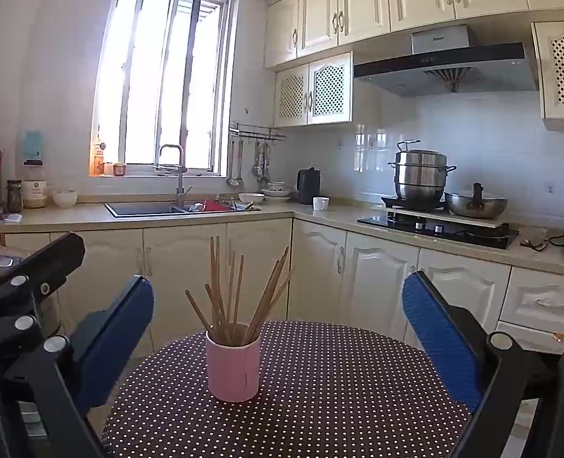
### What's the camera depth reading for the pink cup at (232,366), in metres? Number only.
0.42

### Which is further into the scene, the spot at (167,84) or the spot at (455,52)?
spot at (167,84)

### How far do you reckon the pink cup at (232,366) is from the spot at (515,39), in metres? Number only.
1.73

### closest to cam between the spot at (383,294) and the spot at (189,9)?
spot at (383,294)

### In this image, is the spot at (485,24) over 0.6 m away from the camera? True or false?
true

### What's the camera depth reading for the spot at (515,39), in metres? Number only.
1.02

